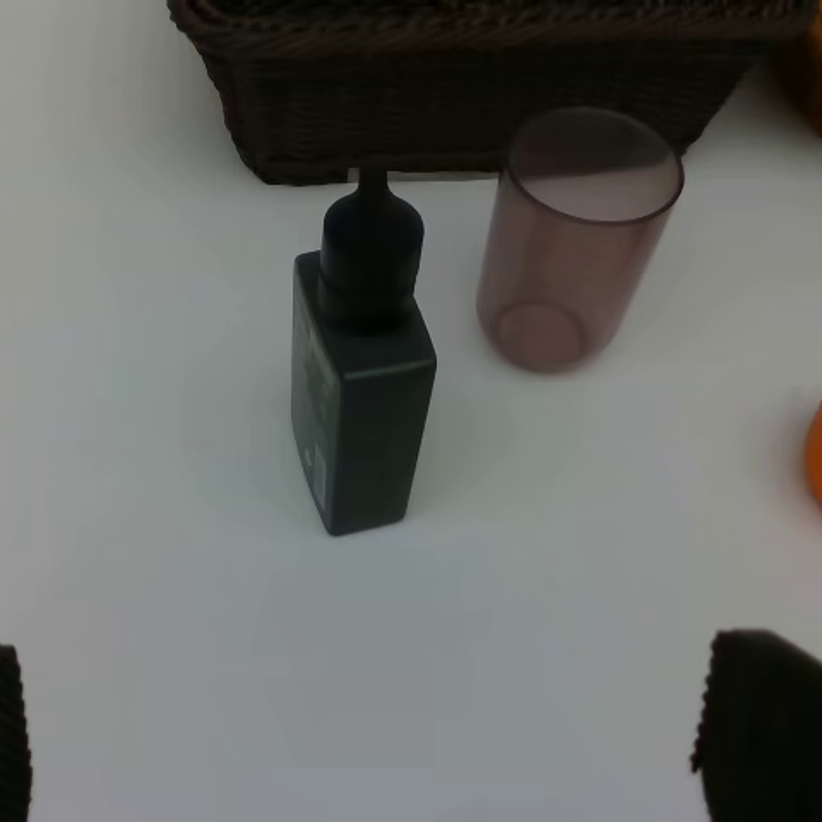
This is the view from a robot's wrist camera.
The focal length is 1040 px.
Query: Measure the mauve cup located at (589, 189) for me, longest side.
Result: 4.4 inches
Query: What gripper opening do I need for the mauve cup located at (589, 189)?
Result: 2.5 inches
